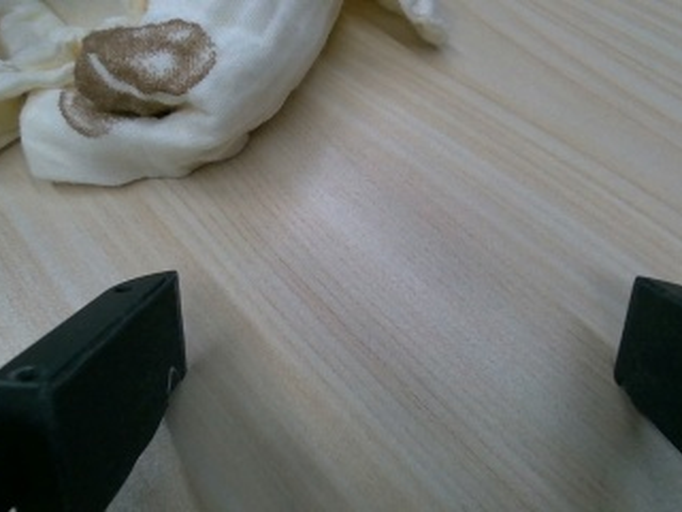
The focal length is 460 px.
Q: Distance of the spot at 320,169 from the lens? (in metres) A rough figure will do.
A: 0.12 m
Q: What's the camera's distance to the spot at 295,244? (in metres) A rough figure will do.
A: 0.11 m
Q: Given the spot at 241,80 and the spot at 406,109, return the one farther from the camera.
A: the spot at 406,109
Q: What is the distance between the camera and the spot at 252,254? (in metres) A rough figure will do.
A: 0.11 m
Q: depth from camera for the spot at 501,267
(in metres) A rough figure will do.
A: 0.11 m
